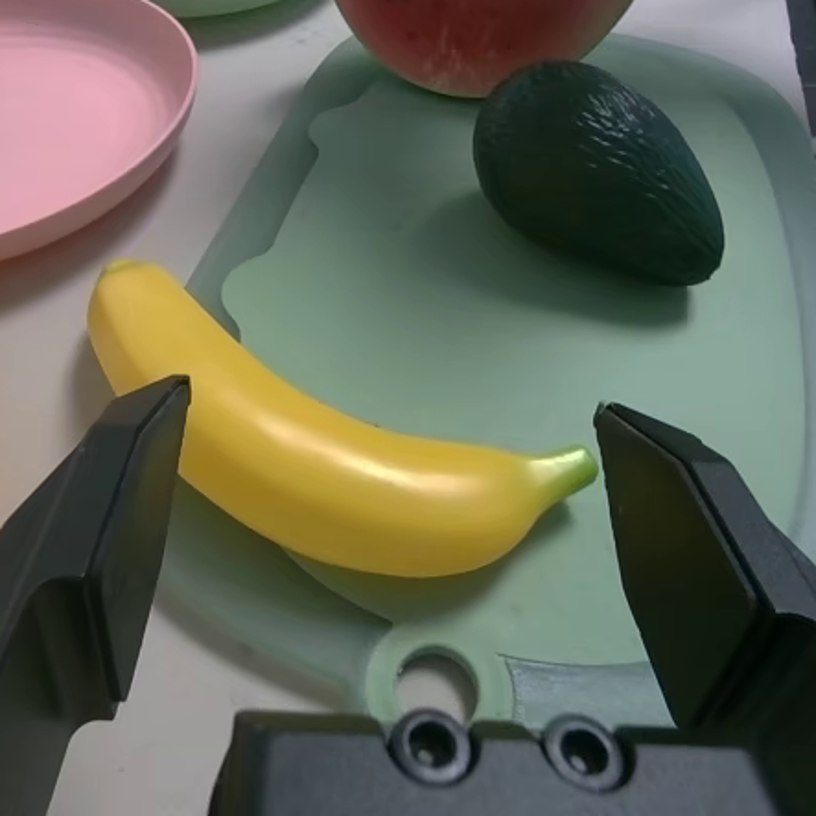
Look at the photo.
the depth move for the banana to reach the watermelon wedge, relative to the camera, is farther
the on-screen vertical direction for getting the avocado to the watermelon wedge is up
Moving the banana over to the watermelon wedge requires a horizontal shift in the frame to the right.
